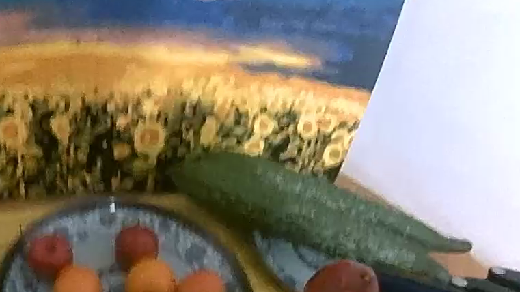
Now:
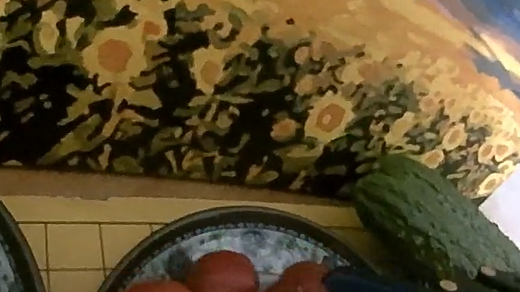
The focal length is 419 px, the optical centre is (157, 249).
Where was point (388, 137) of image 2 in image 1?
[202, 139]
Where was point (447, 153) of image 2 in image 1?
[266, 139]
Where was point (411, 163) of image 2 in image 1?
[224, 151]
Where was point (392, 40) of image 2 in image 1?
[166, 78]
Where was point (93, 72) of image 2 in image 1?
[3, 142]
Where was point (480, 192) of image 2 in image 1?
[328, 161]
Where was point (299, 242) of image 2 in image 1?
[140, 215]
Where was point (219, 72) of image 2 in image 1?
[67, 128]
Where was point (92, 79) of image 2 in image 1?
[3, 146]
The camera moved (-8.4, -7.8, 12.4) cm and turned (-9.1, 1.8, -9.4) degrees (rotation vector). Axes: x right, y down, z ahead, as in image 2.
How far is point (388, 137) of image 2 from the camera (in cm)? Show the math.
Match in image 1: (202, 139)
Lens distortion: too large to triangulate
Depth ≈ 20.7 cm
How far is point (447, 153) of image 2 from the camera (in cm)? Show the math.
Match in image 1: (266, 139)
Lens distortion: too large to triangulate
Depth ≈ 22.3 cm
